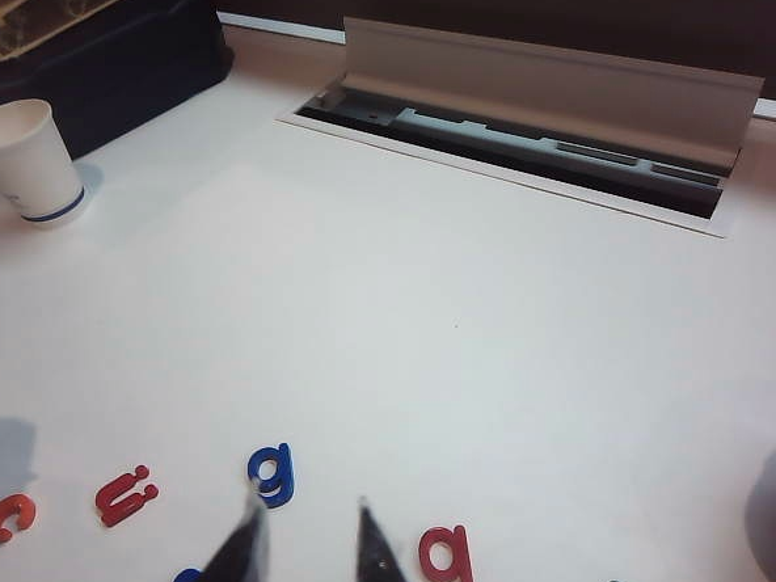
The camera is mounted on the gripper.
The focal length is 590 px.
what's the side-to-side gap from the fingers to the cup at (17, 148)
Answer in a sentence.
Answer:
Seen from the wrist camera, the cup at (17, 148) is offset from the fingertips by 25.3 cm left.
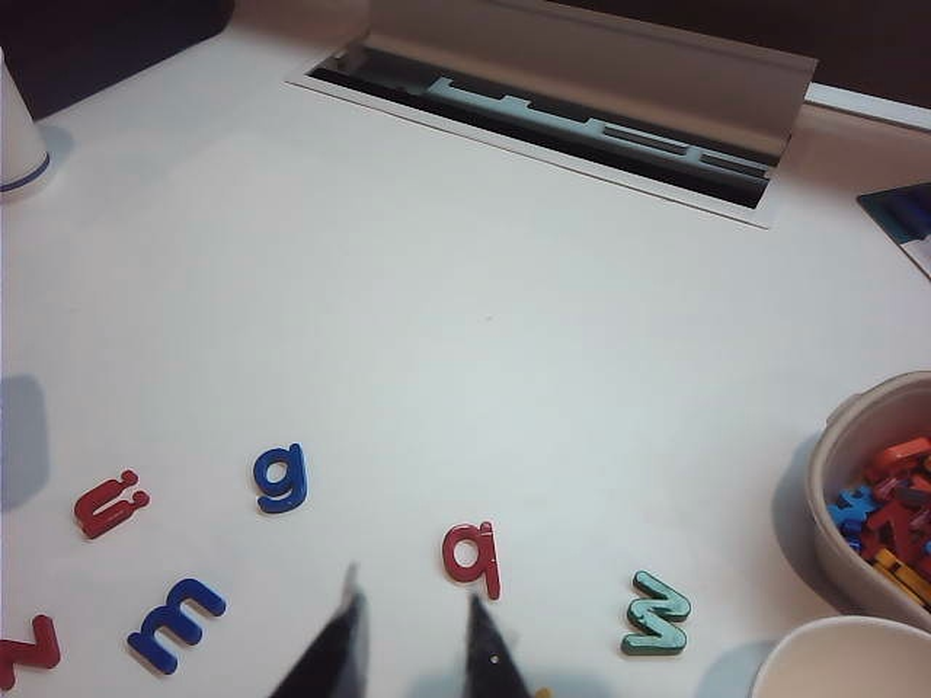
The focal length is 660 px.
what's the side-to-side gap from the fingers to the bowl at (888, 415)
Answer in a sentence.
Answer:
Seen from the wrist camera, the bowl at (888, 415) is offset from the fingertips by 18.1 cm right.
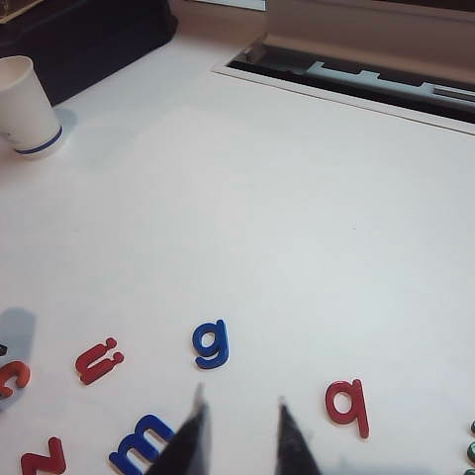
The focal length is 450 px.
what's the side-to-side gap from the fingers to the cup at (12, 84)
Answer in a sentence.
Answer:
Seen from the wrist camera, the cup at (12, 84) is offset from the fingertips by 25.0 cm left.
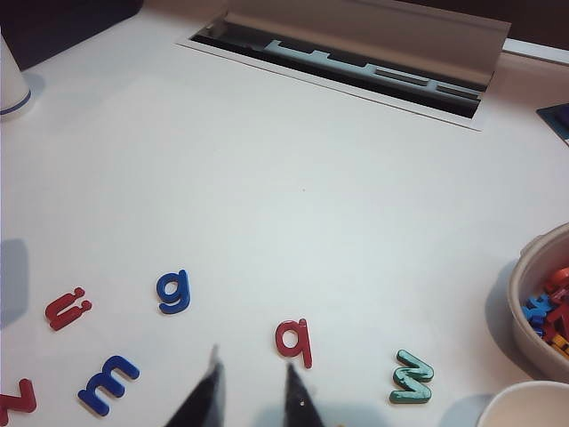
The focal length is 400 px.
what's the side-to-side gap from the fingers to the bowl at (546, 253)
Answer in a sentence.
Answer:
Seen from the wrist camera, the bowl at (546, 253) is offset from the fingertips by 17.3 cm right.
